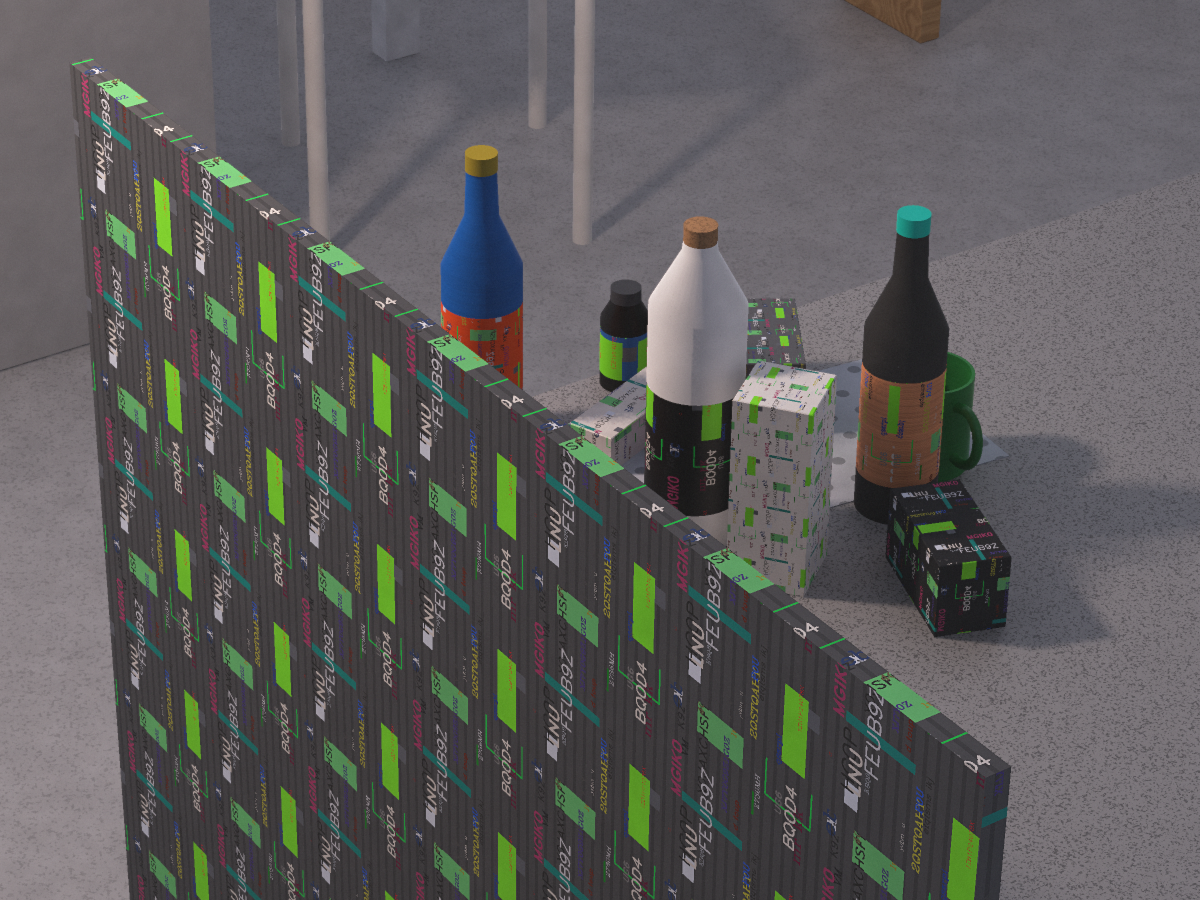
length the box near (948, 558) please

15 cm.

Grasp planning: width of the box near (948, 558)?

10 cm.

How far is it from the box near (948, 558) over to the bottle near (694, 378)?

27 cm.

